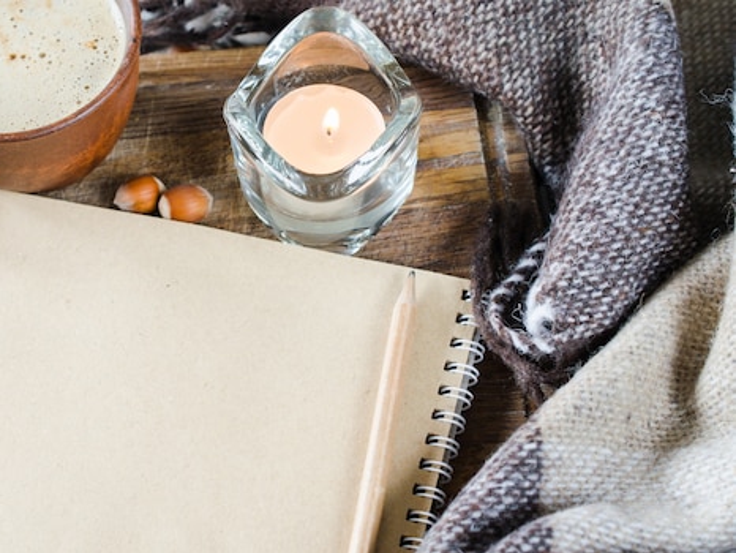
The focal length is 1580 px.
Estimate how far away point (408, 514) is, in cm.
48.2
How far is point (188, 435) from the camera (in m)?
0.49
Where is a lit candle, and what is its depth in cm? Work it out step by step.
Pixel: (322, 127)
Endpoints: (262, 133), (384, 120)
Span in the image = sqrt((384 - 262)^2 + (133 - 120)^2) = 123 px
Actual span: about 4.0 cm
Depth = focal length * actual span / span in the image = 1580 * 4.0 / 123 = 51.4 cm
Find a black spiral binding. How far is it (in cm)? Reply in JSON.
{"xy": [450, 436], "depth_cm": 49.1}
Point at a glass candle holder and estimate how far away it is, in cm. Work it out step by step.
Pixel: (326, 133)
Endpoints: (326, 7), (326, 247)
Span in the image = 247 - 7 = 240 px
Actual span: about 7.8 cm
Depth = focal length * actual span / span in the image = 1580 * 7.8 / 240 = 51.4 cm
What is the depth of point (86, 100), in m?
0.50
